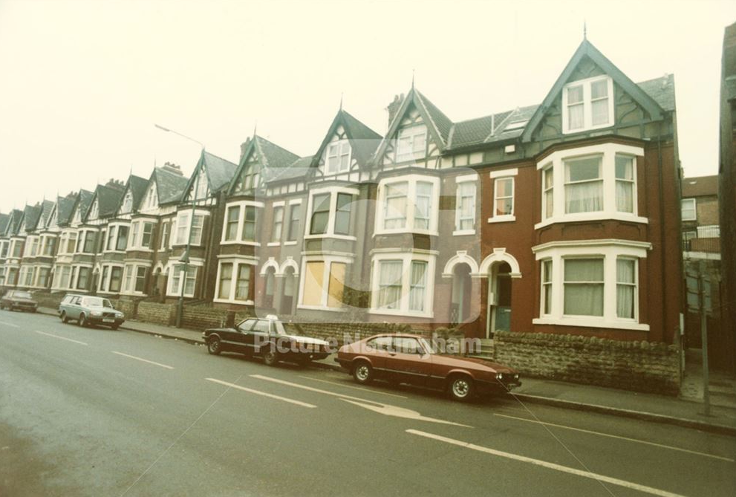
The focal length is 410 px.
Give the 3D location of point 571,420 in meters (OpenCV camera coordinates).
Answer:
(4.22, 3.56, 8.51)

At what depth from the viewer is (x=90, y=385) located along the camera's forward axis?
839 centimetres

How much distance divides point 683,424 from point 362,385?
718cm

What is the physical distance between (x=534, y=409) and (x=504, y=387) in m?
0.81

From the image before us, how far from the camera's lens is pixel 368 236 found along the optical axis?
796 inches

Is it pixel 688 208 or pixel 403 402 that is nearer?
pixel 403 402

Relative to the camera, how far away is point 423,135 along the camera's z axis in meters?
19.3

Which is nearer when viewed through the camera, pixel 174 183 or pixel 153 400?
pixel 153 400

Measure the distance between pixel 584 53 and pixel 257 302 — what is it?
20.2 m

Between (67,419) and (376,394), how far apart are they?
6.14m

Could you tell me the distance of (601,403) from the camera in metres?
9.74

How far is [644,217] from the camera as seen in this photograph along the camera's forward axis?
13339 millimetres

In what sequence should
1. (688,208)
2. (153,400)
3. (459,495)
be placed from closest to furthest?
1. (459,495)
2. (153,400)
3. (688,208)

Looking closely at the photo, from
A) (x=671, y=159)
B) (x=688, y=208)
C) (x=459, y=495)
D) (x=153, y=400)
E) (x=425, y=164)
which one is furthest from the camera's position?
(x=688, y=208)

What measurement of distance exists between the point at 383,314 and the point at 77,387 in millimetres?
11603

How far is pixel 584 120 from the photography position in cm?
1489

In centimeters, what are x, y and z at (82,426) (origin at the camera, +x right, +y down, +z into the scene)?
(-412, 257, 591)

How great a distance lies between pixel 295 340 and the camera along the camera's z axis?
1333cm

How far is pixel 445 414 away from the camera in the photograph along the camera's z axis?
811 cm

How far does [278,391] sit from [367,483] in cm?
520

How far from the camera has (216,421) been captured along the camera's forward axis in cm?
646

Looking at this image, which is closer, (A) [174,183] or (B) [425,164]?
(B) [425,164]

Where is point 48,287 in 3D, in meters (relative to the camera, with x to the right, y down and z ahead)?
(-33.39, 4.12, 42.90)
